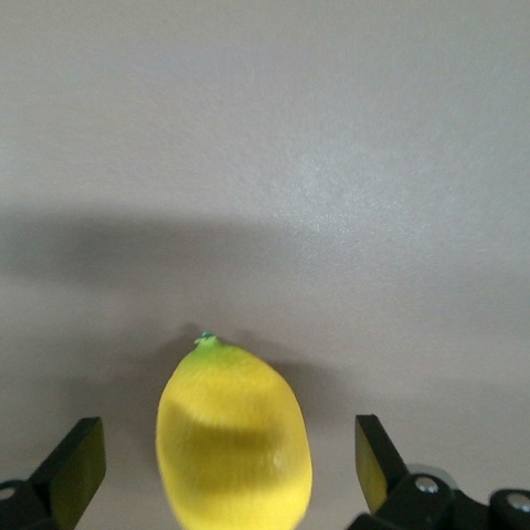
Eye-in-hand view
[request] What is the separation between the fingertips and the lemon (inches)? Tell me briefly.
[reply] roughly 0.6 in
